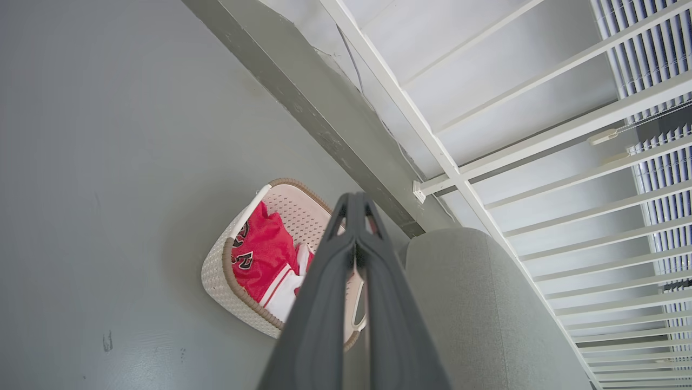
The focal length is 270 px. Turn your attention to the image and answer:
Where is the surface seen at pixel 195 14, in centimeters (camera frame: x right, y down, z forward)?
(-36.0, -41.7, 62.0)

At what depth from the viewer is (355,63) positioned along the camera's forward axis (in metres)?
0.939

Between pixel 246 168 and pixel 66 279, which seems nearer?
pixel 66 279

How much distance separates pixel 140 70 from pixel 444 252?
764 millimetres

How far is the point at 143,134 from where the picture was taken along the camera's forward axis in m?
0.444

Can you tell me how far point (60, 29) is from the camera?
39.8cm

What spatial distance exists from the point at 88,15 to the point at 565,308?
1.957 meters

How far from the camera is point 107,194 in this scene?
37.8cm

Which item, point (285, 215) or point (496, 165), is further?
point (496, 165)

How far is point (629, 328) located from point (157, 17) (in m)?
2.226

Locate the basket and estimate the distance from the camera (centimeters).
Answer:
[217,275], 36.0 centimeters

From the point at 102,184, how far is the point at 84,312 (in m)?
0.177

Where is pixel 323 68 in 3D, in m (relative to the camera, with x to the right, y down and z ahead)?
(-0.069, -0.386, 0.858)

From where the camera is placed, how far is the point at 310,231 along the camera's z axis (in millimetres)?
563

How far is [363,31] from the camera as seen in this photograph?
0.711 meters

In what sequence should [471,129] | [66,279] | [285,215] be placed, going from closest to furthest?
[66,279], [285,215], [471,129]

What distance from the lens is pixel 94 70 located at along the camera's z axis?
418 millimetres

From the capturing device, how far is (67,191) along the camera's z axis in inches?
13.53
